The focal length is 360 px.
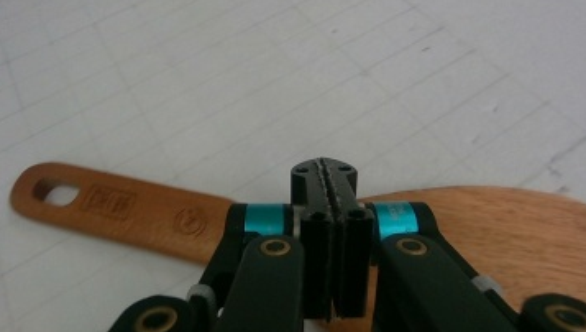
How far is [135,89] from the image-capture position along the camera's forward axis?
0.551 feet

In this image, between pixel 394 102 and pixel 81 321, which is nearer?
pixel 81 321

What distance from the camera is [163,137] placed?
0.152 metres

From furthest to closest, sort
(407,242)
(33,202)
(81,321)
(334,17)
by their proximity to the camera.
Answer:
(334,17) → (33,202) → (81,321) → (407,242)

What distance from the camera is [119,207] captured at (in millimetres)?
131

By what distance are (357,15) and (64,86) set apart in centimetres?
14.9

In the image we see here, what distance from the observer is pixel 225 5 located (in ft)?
0.638

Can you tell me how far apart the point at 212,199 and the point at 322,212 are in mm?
65

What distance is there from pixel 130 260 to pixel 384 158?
0.102 m

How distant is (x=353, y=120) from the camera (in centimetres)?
15.0

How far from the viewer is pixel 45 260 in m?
0.127

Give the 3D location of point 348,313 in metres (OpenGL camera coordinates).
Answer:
(0.012, -0.032, -0.076)

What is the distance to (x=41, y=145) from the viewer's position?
15.5 centimetres

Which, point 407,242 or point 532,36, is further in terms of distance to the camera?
point 532,36

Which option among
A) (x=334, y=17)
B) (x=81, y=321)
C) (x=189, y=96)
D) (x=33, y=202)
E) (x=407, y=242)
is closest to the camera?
(x=407, y=242)

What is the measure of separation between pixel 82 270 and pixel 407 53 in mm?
162

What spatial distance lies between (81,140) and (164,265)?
0.074 meters

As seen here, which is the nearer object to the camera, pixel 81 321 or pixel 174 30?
pixel 81 321

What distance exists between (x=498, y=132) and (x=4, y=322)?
19.3cm

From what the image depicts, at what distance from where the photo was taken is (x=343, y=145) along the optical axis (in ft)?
0.474

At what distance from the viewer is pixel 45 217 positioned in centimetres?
13.2

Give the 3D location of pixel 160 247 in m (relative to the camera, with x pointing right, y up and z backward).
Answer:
(-0.047, -0.029, -0.123)

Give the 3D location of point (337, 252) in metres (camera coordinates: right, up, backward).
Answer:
(0.009, -0.018, -0.076)
